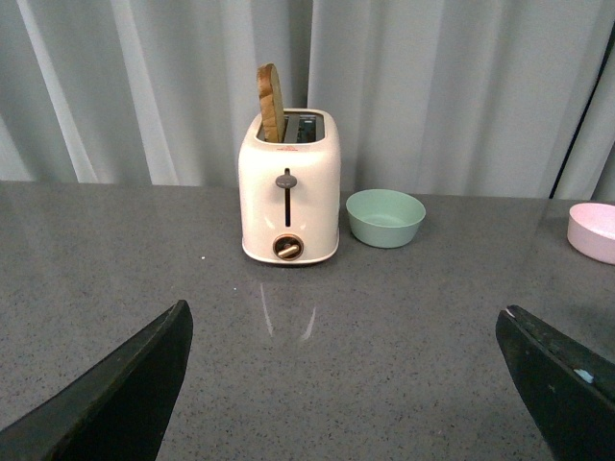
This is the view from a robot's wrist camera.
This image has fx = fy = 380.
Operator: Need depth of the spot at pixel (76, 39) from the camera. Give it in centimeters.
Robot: 62.0 centimeters.
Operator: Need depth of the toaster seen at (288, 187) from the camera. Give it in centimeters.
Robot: 43.3 centimeters.
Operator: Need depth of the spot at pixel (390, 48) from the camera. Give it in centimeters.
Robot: 60.5 centimeters.
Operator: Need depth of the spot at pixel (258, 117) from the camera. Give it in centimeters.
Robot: 55.3 centimeters.
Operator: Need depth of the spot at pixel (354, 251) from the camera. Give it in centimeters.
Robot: 56.8 centimeters.
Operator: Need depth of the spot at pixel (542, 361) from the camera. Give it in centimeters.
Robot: 8.3 centimeters.
